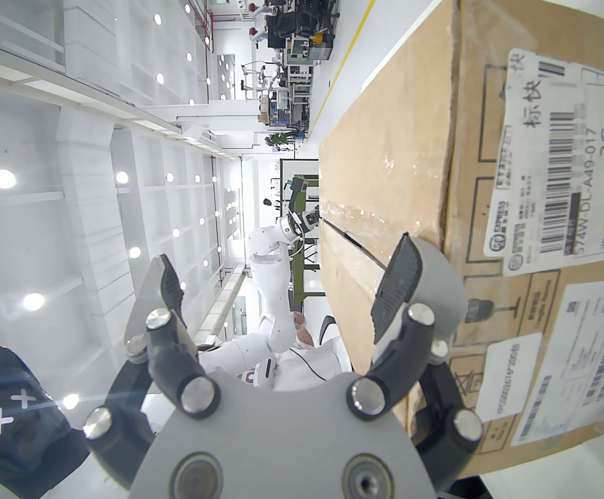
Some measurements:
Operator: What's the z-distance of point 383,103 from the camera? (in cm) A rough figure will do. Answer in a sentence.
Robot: The depth of point 383,103 is 12 cm.
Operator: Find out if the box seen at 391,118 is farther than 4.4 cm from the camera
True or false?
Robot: true
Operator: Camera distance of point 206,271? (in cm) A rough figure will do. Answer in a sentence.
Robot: The depth of point 206,271 is 695 cm.
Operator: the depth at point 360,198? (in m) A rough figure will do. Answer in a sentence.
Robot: Along the camera's viewing axis, point 360,198 is 0.17 m out.
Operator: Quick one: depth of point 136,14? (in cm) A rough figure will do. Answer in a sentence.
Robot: Point 136,14 lies at roughly 403 cm from the camera.
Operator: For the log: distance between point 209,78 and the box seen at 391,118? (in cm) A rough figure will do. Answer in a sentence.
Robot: The actual distance between point 209,78 and the box seen at 391,118 is close to 799 cm.
